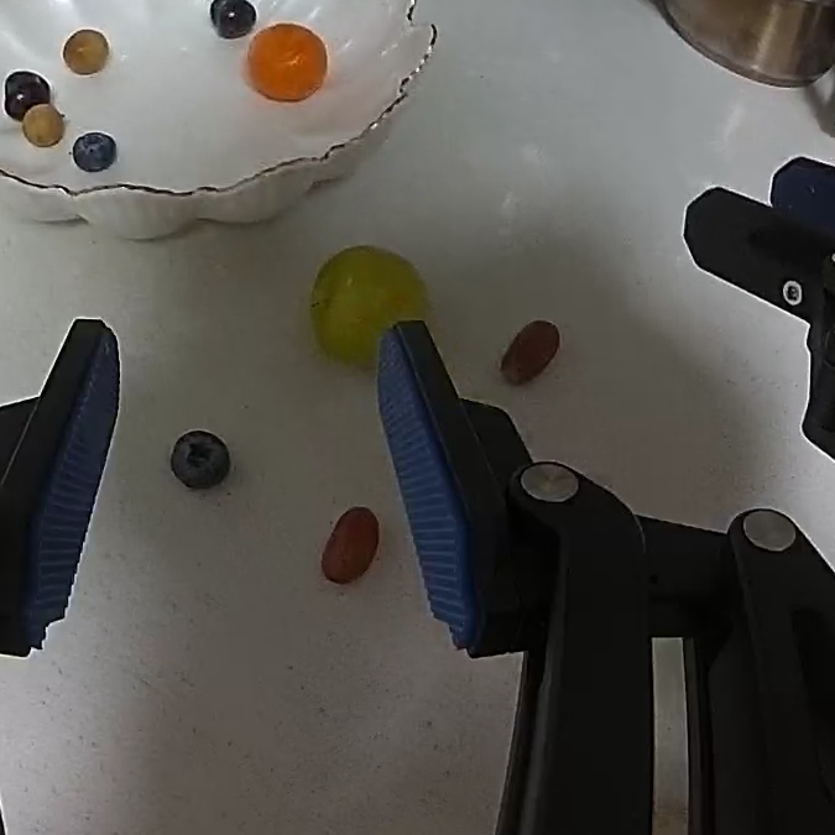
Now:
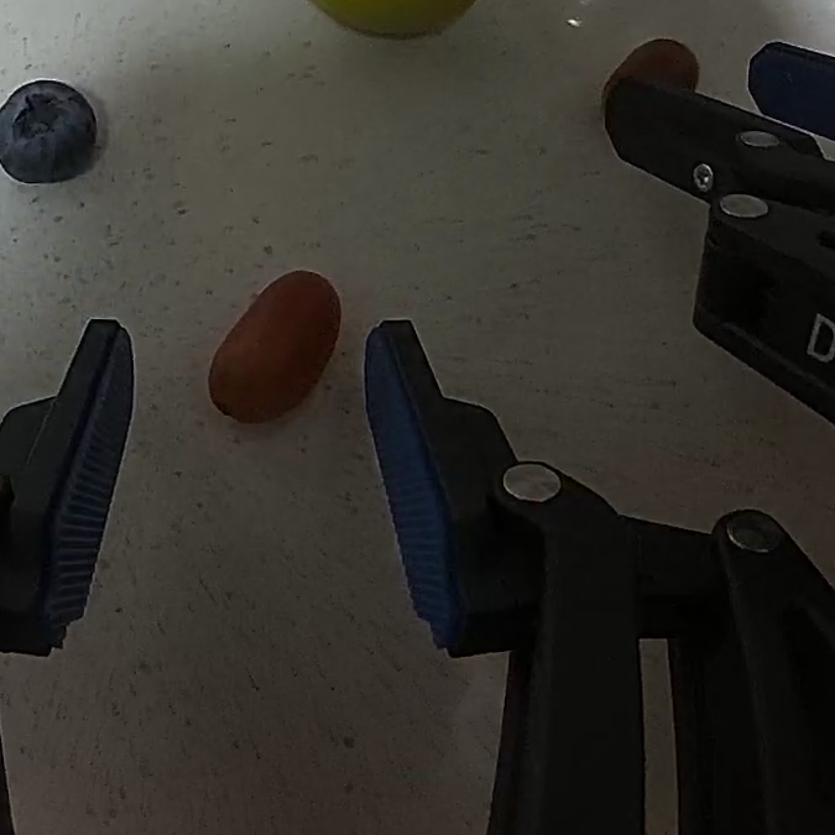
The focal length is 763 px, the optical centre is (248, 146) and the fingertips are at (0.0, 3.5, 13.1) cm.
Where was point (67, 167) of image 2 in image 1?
[219, 478]
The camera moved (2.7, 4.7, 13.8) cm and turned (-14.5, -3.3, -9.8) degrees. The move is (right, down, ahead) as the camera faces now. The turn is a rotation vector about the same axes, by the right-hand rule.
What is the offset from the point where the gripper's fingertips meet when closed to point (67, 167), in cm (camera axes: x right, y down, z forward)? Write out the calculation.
Match in image 1: (219, 478)
Lens distortion: large, but it mostly cancels out here
Corrected for the turn = (219, 478) rotated by (14.5, 3.3, 9.8) degrees = (227, 262)
Parallax in x = 227 - 67 = 160 px
Pixels from centre = 227 - 248 = -21 px
Depth = (focal length * move right - pixels from centre * move ahead) / parallax = (763 * 2.7 - (-21) * 13.8) / 160 = (2060.1 - (-289.8)) / 160 = 2349.9 / 160 = 14.7 cm
Right of the camera = (x - centre x) * depth / focal length = (67 - 248) * 14.7 / 763 = -3.5 cm
Down from the camera = (y - centre y) * depth / focal length = (167 - 146) * 14.7 / 763 = 0.4 cm
Offset = (right, down, depth) - fingertips = (-3.5, 0.4, 14.7) - (0.0, 3.5, 13.1) = (-3.5, -3.1, 1.6) cm
Between the fingers? no
